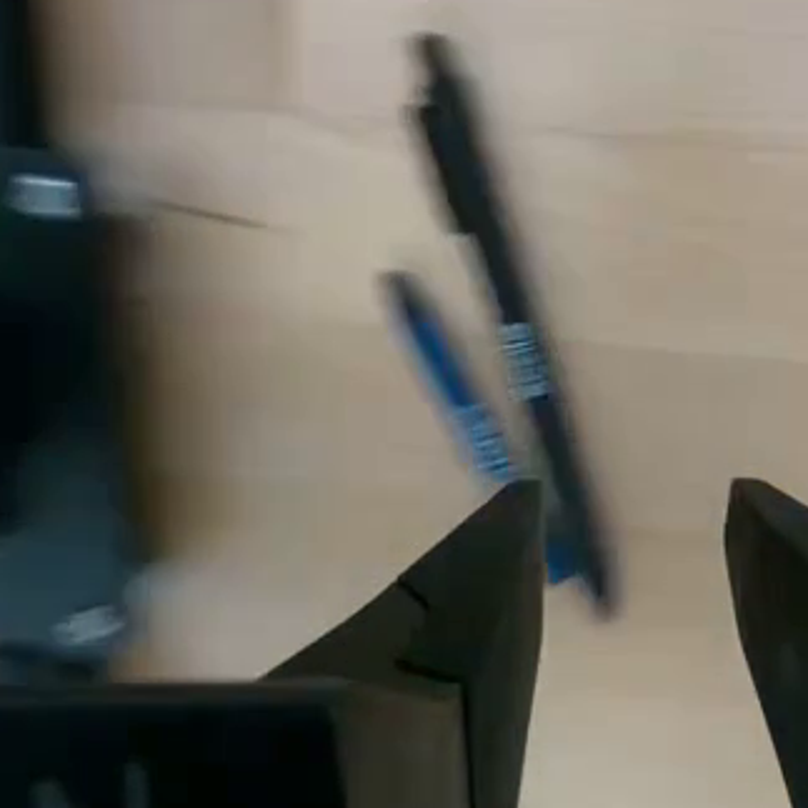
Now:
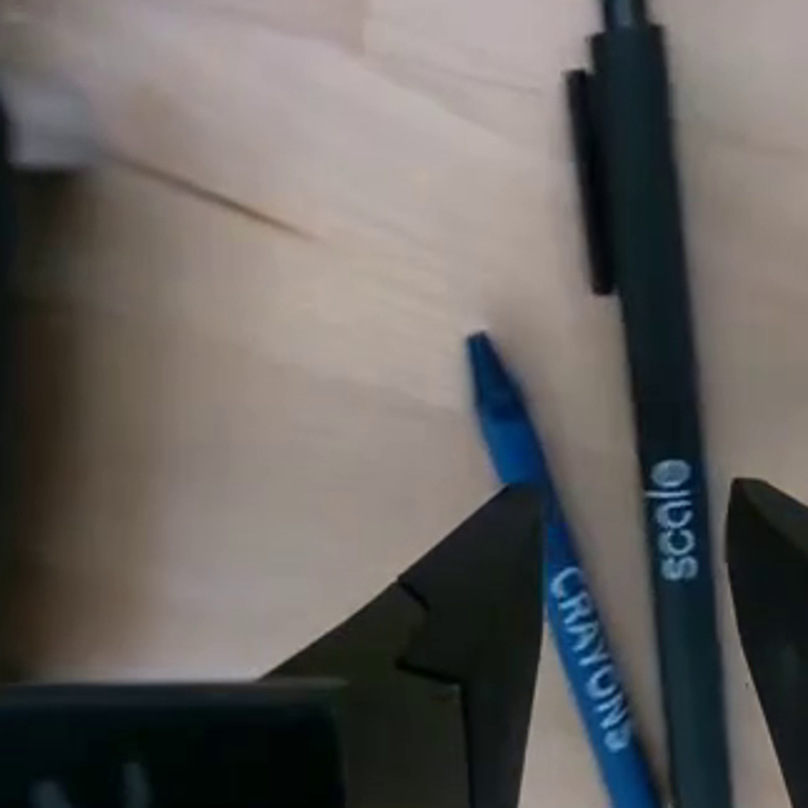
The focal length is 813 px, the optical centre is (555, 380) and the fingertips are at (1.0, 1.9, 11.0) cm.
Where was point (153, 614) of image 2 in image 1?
[233, 492]
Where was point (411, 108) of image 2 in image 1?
[332, 142]
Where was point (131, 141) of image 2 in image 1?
[167, 191]
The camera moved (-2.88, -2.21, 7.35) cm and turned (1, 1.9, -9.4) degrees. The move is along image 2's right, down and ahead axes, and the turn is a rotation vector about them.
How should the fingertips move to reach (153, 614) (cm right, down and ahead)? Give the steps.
Match in image 1: (233, 492)
Lens distortion: small
Without the rotation = (233, 492) rotated by (-1, -1.9, 9.4) degrees = (185, 451)
Parallax in y = 451 - 614 = -163 px
Pixels from centre = 451 - 380 = 71 px
Depth = (focal length · move down - pixels from centre · move ahead) / parallax = (813 · (-2.21) - 71 · 7.35) / (-163) = (-1796.73 - 521.85) / (-163) = -2318.58 / (-163) = 14.2 cm
Right of the camera = (x - centre x) · depth / focal length = (153 - 555) · 14.2 / 813 = -7.0 cm
Down from the camera = (y - centre y) · depth / focal length = (614 - 380) · 14.2 / 813 = 4.1 cm
Offset = (right, down, depth) - fingertips = (-7.0, 4.1, 14.2) - (1.0, 1.9, 11.0) = (-8.0, 2.2, 3.2) cm
Between the fingers? no
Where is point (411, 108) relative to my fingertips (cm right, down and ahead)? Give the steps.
Match in image 1: (332, 142)
Lens distortion: small
Without the rotation = (332, 142) rotated by (-1, -1.9, 9.4) degrees = (345, 120)
Parallax in x = 345 - 411 = -66 px
Pixels from centre = 345 - 555 = -210 px
Depth = (focal length · move right - pixels from centre · move ahead) / parallax = (813 · (-2.88) - (-210) · 7.35) / (-66) = (-2341.44 - (-1543.5)) / (-66) = -797.94 / (-66) = 12.1 cm
Right of the camera = (x - centre x) · depth / focal length = (411 - 555) · 12.1 / 813 = -2.1 cm
Down from the camera = (y - centre y) · depth / focal length = (108 - 380) · 12.1 / 813 = -4.0 cm
Offset = (right, down, depth) - fingertips = (-2.1, -4.0, 12.1) - (1.0, 1.9, 11.0) = (-3.1, -5.9, 1.1) cm
Between the fingers? no
